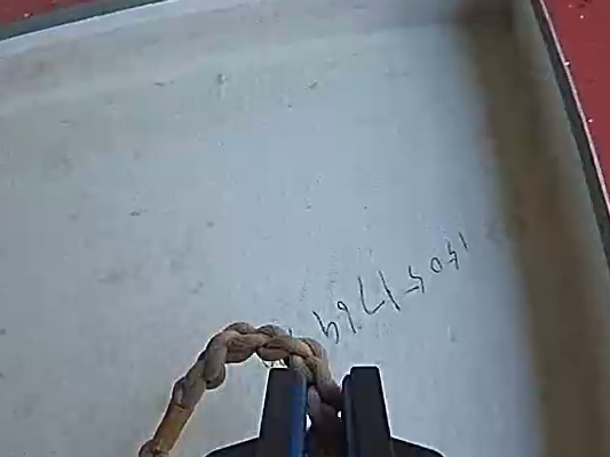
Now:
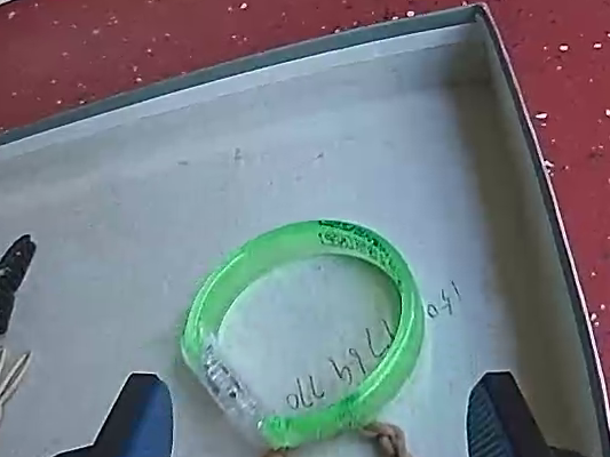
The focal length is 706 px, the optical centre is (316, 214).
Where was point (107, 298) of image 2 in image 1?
[59, 226]
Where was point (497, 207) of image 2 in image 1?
[513, 154]
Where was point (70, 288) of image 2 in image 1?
[19, 213]
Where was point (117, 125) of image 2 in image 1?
[88, 35]
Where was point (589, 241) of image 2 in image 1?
out of view
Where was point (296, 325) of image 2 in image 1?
[277, 268]
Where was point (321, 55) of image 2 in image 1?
out of view
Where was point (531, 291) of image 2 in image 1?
[550, 250]
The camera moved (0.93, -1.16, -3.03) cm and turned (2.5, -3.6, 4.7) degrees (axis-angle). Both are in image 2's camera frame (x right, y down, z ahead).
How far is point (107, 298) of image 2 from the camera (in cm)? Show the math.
Match in image 1: (59, 226)
Lens distortion: too large to triangulate
Depth by eye ≈ 25.9 cm
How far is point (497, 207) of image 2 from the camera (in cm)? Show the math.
Match in image 1: (513, 154)
Lens distortion: small
Without the rotation = (513, 154) rotated by (-2.5, 3.6, -4.7) degrees = (556, 166)
Shift in x = 556 - 497 = 59 px
Pixels from centre = 556 - 316 = 240 px
Depth = (focal length * move right - pixels from centre * move ahead) / shift = (706 * 0.93 - 240 * (-3.03)) / 59 = (656.58 - (-727.2)) / 59 = 1383.78 / 59 = 23.5 cm
